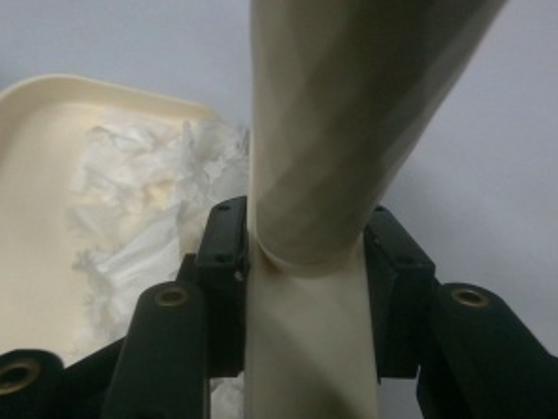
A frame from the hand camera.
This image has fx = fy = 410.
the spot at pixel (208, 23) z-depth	10 in.
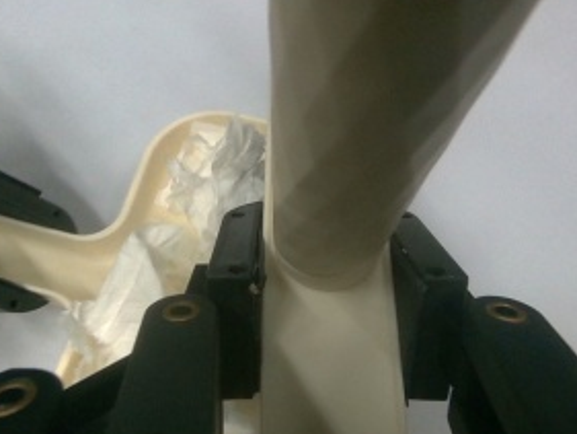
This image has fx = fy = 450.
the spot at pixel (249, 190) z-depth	7 in.
